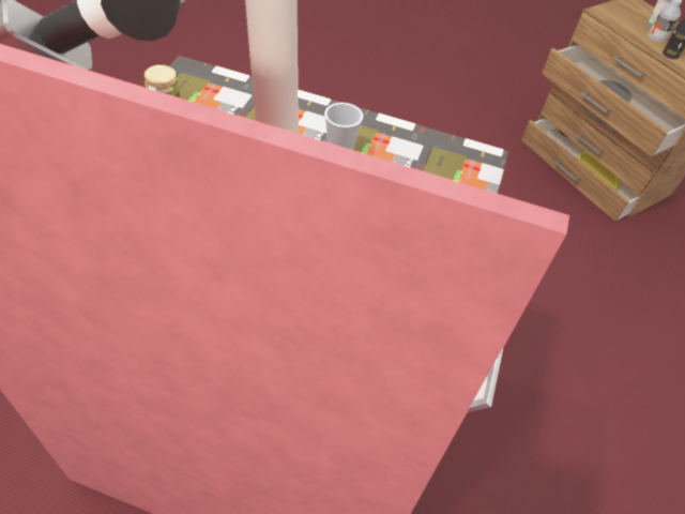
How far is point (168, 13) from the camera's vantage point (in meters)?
0.64

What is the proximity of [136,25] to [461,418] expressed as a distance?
1.820 ft

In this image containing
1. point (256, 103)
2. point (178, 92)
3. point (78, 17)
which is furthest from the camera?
point (178, 92)

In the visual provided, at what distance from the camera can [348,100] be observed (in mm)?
2747

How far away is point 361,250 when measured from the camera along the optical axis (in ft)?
1.71

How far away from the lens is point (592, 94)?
220.2 cm

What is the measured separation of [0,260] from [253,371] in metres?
0.35

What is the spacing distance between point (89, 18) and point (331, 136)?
605 mm

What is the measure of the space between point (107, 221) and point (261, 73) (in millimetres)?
264

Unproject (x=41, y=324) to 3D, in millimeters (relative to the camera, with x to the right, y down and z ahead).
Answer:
(-441, 100, 893)

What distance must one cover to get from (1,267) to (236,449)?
17.89 inches

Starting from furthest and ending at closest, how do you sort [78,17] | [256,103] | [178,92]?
[178,92] > [256,103] > [78,17]

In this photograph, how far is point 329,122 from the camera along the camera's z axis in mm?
1187

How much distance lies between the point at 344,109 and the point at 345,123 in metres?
0.03

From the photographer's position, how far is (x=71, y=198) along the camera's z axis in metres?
0.62

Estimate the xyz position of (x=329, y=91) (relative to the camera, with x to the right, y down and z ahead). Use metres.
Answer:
(-0.060, -0.757, 2.775)

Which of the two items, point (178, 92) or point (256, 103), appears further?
point (178, 92)

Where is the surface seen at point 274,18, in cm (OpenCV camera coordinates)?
(-7.7, -26.9, 68.5)

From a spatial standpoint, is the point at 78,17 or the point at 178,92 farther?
the point at 178,92

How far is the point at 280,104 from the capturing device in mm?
777

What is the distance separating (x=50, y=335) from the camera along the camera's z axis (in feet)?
2.99

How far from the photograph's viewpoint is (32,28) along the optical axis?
2.270 feet
